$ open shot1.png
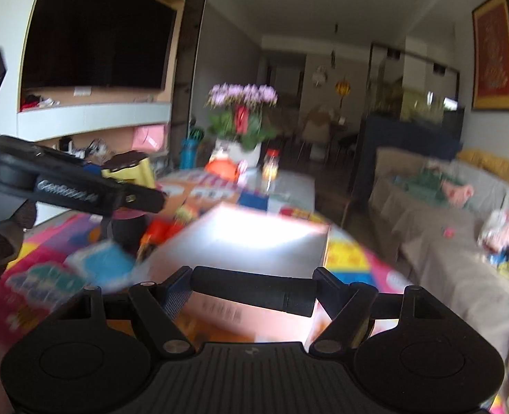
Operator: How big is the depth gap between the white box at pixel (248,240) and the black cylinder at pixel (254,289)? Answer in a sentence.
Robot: Seen from the camera, the white box at pixel (248,240) lies further off than the black cylinder at pixel (254,289) by about 1.1 ft.
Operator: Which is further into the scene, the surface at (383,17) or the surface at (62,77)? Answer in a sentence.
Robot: Of the surface at (383,17) and the surface at (62,77), the camera is farther from the surface at (383,17).
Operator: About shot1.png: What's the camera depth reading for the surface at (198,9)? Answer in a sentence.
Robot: Along the camera's viewing axis, the surface at (198,9) is 7.8 ft out.
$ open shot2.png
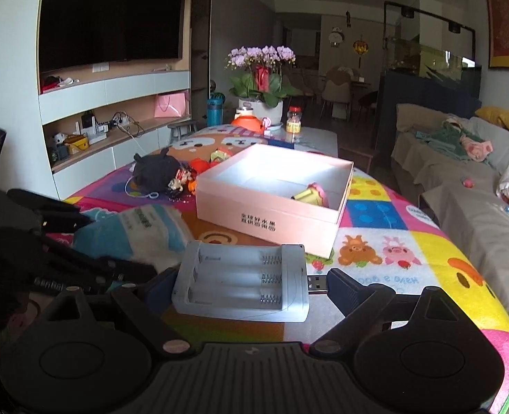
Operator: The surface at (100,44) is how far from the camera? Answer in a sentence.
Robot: The camera is separated from the surface at (100,44) by 4.6 ft.
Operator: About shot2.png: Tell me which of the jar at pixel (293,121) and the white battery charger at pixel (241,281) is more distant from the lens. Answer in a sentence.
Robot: Comparing the jar at pixel (293,121) with the white battery charger at pixel (241,281), the object at greater depth is the jar.
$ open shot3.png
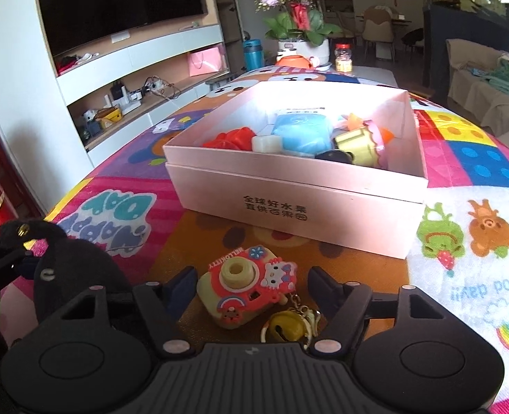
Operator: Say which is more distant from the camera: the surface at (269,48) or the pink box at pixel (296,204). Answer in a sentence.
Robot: Of the surface at (269,48) and the pink box at pixel (296,204), the one with the larger depth is the surface at (269,48).
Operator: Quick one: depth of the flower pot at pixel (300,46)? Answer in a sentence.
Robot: The flower pot at pixel (300,46) lies at roughly 3.3 ft from the camera.
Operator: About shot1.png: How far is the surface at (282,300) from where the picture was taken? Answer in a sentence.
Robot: Seen from the camera, the surface at (282,300) lies at a depth of 0.4 ft.
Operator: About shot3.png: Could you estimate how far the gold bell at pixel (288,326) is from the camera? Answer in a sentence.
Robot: The distance from the camera to the gold bell at pixel (288,326) is 0.4 ft.
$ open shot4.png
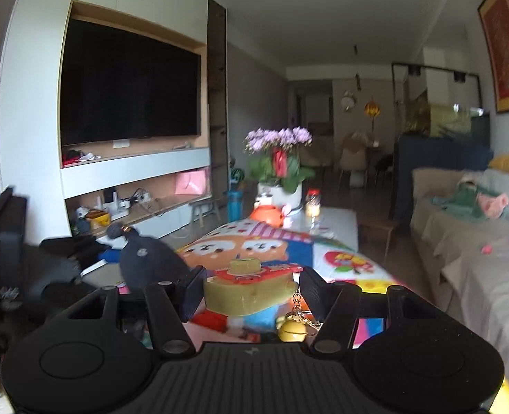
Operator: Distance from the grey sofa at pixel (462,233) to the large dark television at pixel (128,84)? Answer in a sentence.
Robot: The grey sofa at pixel (462,233) lies at a distance from the large dark television at pixel (128,84) of about 8.1 ft.
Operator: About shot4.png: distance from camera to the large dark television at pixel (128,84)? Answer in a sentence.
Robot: Measured from the camera, the large dark television at pixel (128,84) is 5.7 ft away.
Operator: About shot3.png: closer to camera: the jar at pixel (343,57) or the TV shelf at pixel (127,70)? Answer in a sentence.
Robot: The nearer to the camera, of the jar at pixel (343,57) and the TV shelf at pixel (127,70), is the jar.
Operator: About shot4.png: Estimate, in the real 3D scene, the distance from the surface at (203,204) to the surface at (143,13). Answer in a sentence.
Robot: The surface at (203,204) and the surface at (143,13) sit about 6.6 ft from each other.
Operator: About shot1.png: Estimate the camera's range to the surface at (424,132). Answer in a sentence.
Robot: The camera depth at the surface at (424,132) is 5.9 ft.
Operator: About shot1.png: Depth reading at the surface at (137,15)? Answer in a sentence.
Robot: Relative to the camera, the surface at (137,15) sits at a depth of 5.4 ft.
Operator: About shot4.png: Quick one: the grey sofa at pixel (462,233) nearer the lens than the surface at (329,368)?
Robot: No.
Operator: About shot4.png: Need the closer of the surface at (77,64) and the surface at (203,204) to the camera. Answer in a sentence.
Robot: In the depth comparison of the surface at (77,64) and the surface at (203,204), the closer one is the surface at (77,64).
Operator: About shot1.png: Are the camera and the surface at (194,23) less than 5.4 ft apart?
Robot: No.
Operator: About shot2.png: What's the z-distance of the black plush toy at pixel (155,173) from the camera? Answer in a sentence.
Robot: The black plush toy at pixel (155,173) is at a depth of 1.4 ft.
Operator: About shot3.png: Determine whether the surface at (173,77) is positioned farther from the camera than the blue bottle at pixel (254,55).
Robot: Yes.
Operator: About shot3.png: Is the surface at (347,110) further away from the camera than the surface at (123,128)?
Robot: No.
